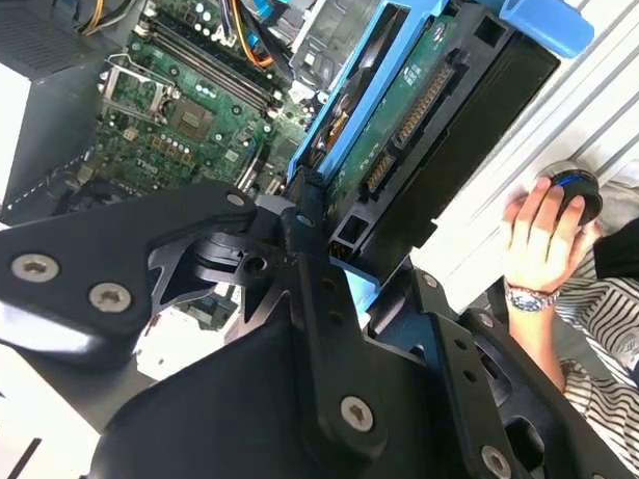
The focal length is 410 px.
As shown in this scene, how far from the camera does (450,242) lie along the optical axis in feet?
1.80

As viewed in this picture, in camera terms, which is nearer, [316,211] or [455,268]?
[316,211]

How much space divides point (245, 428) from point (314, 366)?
0.56 inches

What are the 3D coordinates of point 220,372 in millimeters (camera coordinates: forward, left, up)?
(68, 16, -22)

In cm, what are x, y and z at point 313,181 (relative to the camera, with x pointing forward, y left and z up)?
(14.4, 0.2, 2.0)

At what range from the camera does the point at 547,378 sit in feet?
0.34

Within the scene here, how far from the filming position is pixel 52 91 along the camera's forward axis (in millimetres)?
343

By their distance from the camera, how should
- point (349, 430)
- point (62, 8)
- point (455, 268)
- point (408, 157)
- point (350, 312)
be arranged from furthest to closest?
1. point (455, 268)
2. point (62, 8)
3. point (408, 157)
4. point (350, 312)
5. point (349, 430)

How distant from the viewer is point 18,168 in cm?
35.8

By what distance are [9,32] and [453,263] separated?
0.54 metres

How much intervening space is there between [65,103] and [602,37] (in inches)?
20.63

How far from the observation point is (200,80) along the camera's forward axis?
433 mm

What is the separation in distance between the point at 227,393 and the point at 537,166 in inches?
20.21

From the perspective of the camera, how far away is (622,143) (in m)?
0.46

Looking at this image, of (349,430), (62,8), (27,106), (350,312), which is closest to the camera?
(349,430)

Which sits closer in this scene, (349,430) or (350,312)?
(349,430)

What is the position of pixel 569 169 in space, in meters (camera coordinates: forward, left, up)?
(0.464, -0.284, 0.079)

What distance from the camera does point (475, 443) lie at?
6.9cm

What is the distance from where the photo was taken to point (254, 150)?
0.47m

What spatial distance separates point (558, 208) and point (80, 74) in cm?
50.5

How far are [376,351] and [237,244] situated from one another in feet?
0.15

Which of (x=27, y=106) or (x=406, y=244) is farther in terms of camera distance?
(x=27, y=106)

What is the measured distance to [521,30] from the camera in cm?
8.8
